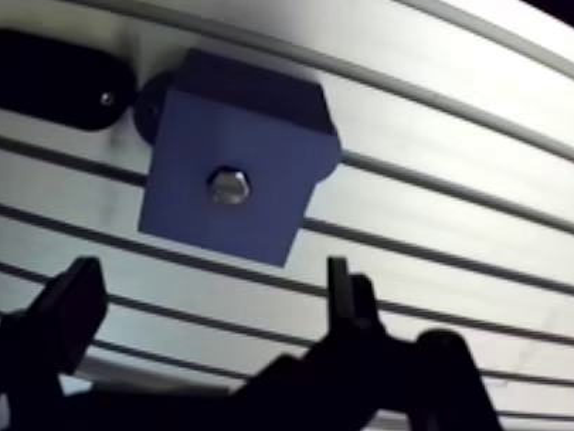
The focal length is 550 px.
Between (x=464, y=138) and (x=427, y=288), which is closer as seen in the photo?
(x=464, y=138)

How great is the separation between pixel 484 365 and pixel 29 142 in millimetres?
381

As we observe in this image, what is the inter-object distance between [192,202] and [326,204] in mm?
108

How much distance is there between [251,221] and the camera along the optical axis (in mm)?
254

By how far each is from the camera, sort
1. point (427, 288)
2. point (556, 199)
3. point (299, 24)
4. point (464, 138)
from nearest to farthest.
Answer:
point (299, 24) < point (464, 138) < point (556, 199) < point (427, 288)

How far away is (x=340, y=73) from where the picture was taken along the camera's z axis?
29.3 centimetres

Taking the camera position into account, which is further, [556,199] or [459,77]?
[556,199]

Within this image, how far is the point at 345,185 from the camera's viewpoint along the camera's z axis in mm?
324

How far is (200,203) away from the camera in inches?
9.75

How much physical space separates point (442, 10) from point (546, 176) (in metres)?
0.129

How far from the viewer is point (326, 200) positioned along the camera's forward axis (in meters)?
0.329

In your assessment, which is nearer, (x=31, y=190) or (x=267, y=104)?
(x=267, y=104)

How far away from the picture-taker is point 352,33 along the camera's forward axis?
0.905ft

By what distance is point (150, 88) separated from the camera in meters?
0.283

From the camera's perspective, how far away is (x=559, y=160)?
0.317m

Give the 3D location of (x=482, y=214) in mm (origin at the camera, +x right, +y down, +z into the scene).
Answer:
(127, 0, 337)

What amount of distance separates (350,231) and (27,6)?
24.2 centimetres

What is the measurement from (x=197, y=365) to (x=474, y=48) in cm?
30.1

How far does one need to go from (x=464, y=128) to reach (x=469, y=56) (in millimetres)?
44

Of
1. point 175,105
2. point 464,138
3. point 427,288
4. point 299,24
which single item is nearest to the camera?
point 175,105

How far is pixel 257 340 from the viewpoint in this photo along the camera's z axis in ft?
1.297

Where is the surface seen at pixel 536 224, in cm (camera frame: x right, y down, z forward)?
(17.0, 0.6, 34.3)

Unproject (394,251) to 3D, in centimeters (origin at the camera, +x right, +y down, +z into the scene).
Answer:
(7.1, 2.4, 35.5)
